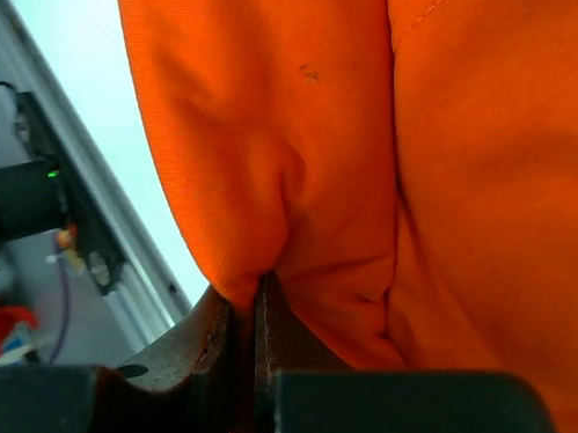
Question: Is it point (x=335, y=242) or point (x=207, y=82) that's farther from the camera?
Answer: Point (x=335, y=242).

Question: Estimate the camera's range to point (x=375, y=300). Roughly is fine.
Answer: 154 millimeters.

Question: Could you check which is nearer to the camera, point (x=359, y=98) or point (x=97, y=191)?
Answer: Point (x=359, y=98).

